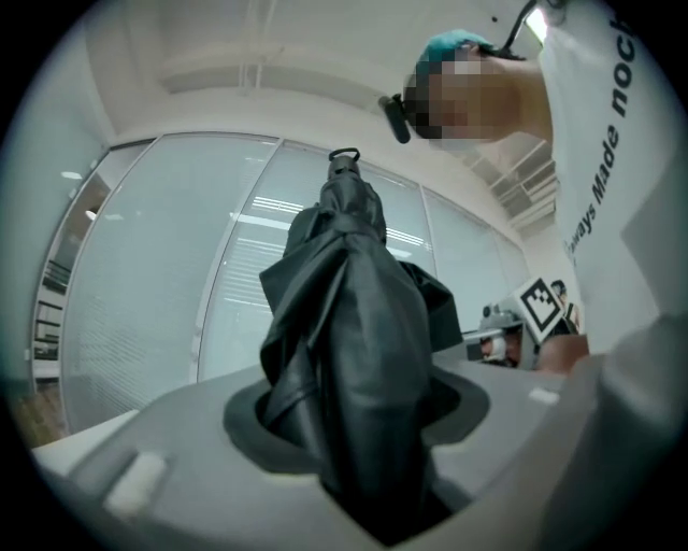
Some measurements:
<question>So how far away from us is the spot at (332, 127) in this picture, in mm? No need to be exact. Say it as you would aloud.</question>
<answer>One thousand one hundred sixty-seven millimetres.</answer>
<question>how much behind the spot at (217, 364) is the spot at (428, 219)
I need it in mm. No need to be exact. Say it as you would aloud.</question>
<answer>Six hundred sixty-nine millimetres.</answer>
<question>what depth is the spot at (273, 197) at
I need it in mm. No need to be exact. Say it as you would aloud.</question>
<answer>Seven hundred sixty-three millimetres.</answer>
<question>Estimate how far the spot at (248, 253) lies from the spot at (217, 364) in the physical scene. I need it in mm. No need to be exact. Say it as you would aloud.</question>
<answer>Four hundred fifty-nine millimetres.</answer>
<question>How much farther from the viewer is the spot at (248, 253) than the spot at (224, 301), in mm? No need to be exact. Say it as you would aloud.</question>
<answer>Ninety-six millimetres.</answer>
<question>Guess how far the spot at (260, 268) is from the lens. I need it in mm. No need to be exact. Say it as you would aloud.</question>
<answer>Six hundred thirty-three millimetres.</answer>
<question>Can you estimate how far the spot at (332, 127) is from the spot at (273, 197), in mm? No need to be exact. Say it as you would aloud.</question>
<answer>One thousand forty-three millimetres.</answer>
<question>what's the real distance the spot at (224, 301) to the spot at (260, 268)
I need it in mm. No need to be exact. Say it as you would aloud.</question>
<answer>One hundred ninety-nine millimetres.</answer>
